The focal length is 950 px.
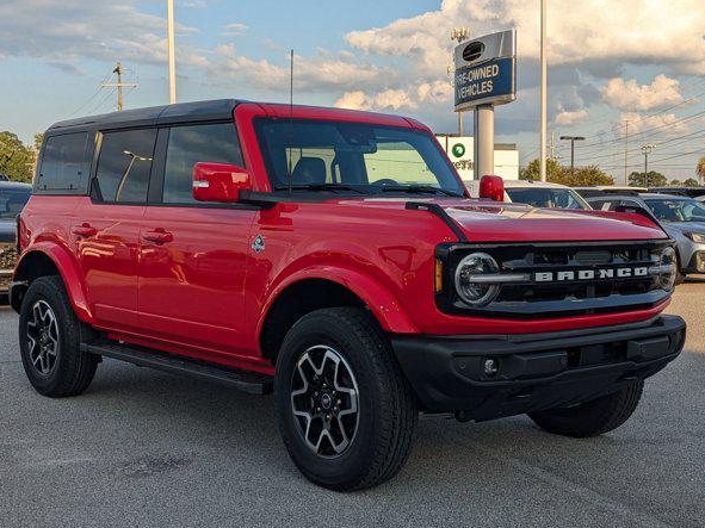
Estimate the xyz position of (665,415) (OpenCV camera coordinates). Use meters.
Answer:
(2.07, 1.00, 6.28)

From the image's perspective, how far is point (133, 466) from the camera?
5094 millimetres

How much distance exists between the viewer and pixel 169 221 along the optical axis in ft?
18.6

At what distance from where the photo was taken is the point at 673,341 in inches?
194

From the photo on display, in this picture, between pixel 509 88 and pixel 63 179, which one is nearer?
pixel 63 179

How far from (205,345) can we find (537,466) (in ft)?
6.52

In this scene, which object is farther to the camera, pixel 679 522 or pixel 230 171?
pixel 230 171

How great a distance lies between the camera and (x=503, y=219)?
14.6ft

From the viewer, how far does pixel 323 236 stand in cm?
469

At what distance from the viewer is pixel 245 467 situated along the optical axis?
5.07 m

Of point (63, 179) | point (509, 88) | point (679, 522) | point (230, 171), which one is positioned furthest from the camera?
point (509, 88)

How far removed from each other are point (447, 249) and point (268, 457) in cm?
184

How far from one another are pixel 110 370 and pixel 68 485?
340 centimetres

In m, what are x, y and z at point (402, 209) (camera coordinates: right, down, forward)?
(0.23, -0.26, 4.45)

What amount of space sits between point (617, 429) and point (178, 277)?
286 cm

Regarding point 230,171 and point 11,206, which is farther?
point 11,206

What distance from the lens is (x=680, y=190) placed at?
25308mm

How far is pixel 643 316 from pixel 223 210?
234 cm

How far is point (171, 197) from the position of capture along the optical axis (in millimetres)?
5838

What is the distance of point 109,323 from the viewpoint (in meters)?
6.34

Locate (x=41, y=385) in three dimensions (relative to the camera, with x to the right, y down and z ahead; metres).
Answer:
(-2.26, 0.88, 6.92)

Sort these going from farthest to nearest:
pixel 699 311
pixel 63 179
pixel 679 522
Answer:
pixel 699 311
pixel 63 179
pixel 679 522

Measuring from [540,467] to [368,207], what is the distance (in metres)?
1.70
